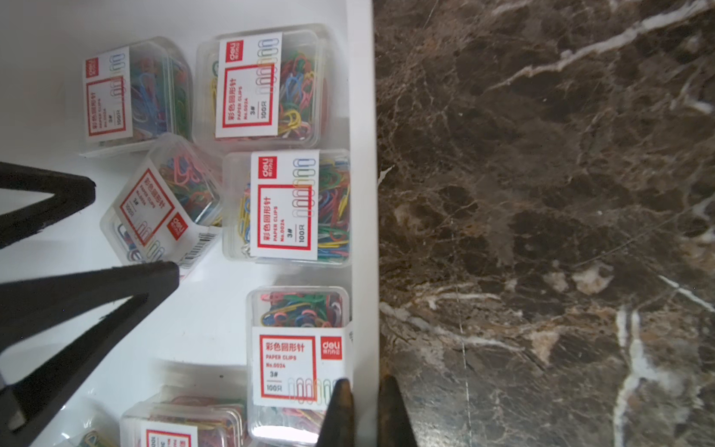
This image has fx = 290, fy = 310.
In this image, the depth of point (257, 151) is roughly 14cm.
The depth of point (672, 63) is 13cm.
In this image, the depth of point (635, 424) is roughly 13cm.
Straight-line distance, point (568, 350) to point (635, 424): 4cm.
